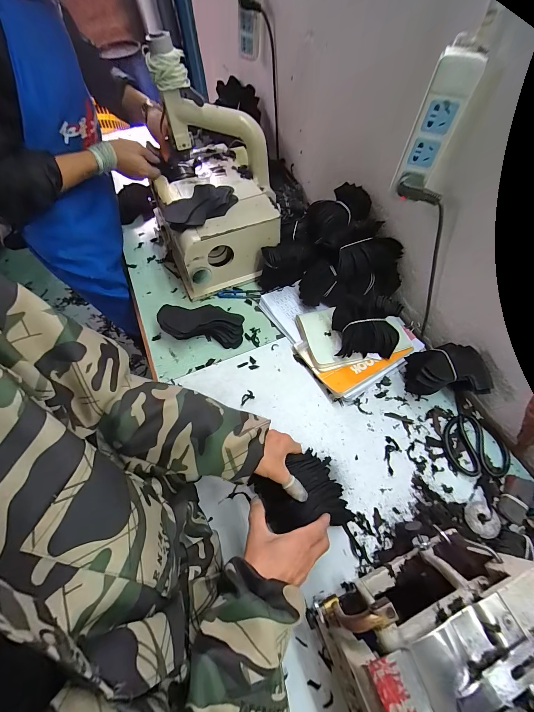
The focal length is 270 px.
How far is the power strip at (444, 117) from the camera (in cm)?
37.6
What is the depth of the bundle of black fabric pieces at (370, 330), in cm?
52.6
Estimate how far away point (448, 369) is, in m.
0.45
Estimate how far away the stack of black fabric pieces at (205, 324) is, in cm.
58.9
